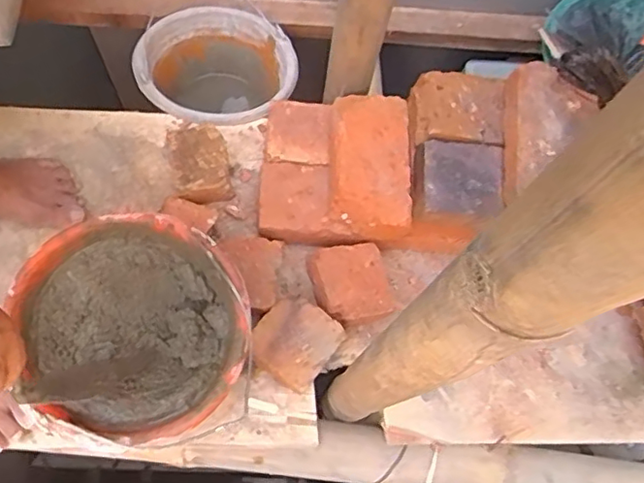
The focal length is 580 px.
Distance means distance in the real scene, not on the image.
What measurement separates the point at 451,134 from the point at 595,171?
60.0 cm

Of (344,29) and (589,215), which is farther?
(344,29)

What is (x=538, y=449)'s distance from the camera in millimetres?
794

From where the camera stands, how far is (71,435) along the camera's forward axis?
1.740ft

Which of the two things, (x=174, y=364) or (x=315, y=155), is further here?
(x=315, y=155)

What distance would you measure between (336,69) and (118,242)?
0.376m

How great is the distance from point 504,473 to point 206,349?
1.377 ft

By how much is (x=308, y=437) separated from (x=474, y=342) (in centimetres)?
48.8

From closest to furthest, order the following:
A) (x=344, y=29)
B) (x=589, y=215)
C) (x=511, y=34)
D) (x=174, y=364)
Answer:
1. (x=589, y=215)
2. (x=174, y=364)
3. (x=344, y=29)
4. (x=511, y=34)

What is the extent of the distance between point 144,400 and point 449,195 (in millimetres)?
422

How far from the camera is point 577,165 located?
6.73 inches

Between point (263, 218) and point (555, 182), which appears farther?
point (263, 218)

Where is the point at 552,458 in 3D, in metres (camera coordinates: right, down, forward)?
(0.304, 0.287, 0.788)

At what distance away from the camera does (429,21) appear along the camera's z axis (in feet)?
3.429

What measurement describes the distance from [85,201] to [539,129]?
0.596 m

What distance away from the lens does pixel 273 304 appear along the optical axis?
2.385 ft

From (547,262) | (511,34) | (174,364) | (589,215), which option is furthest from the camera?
(511,34)

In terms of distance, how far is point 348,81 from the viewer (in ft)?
2.666

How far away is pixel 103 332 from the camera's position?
0.622 metres

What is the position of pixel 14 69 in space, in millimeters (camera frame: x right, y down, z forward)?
(-851, -476, 1536)

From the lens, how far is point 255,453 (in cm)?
70.8

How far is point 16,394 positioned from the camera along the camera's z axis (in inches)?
18.91

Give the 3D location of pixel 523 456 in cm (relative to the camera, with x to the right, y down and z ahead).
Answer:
(26.3, 28.2, 77.9)
